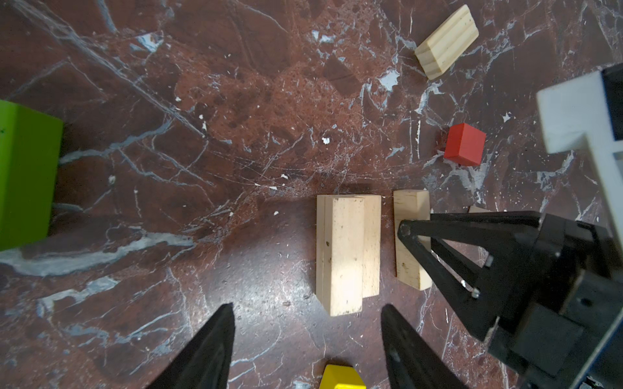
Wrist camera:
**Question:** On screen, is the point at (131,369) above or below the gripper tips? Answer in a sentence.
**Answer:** The point at (131,369) appears below the gripper tips in the picture.

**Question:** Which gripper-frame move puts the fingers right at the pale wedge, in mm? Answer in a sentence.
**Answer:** 121 millimeters to the right, 113 millimeters up and 161 millimeters forward to get there.

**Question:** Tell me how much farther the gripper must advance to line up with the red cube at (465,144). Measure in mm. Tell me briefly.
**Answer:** Still 135 millimeters.

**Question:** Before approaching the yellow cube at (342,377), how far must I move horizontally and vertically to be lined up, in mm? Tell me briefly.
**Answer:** Just 27 millimeters to the right and 109 millimeters down.

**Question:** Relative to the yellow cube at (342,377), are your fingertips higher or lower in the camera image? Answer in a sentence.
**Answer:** The fingertips are higher in the camera image.

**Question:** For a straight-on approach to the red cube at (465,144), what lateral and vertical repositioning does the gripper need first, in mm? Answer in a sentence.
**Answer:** That's 145 millimeters to the right and 36 millimeters up.

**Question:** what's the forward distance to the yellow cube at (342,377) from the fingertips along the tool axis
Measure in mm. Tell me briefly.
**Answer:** Still 31 millimeters.

